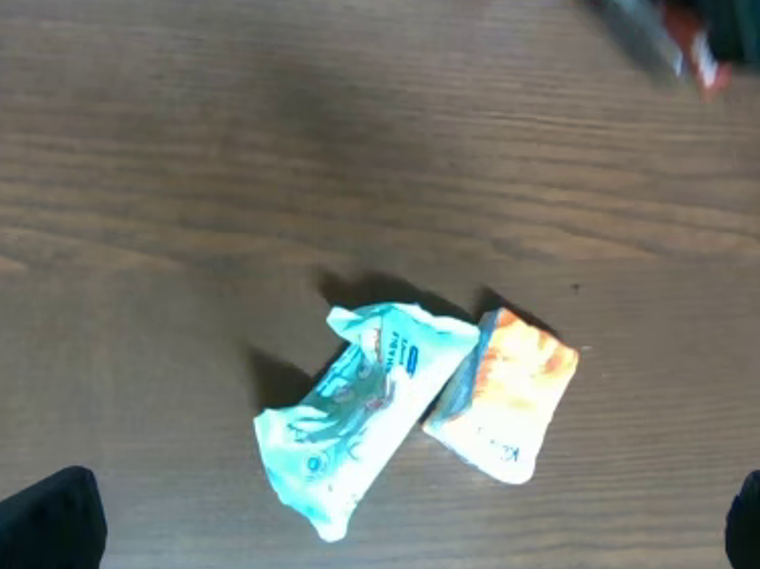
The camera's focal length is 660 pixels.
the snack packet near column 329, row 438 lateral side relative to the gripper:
left
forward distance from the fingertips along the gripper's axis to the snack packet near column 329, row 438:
16.3 cm
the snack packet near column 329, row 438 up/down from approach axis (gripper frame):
down 12.5 cm
